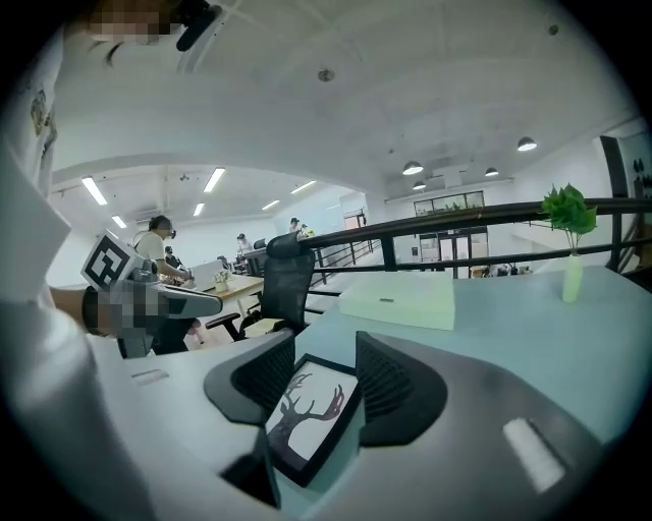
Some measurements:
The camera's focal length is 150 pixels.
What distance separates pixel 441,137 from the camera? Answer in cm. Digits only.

300.6

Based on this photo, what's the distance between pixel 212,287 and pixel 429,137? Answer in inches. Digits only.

221.4

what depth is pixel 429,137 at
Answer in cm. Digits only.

308.8

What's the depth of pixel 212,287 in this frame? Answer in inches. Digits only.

49.3

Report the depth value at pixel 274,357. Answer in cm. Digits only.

8.0

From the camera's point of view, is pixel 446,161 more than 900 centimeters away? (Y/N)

N

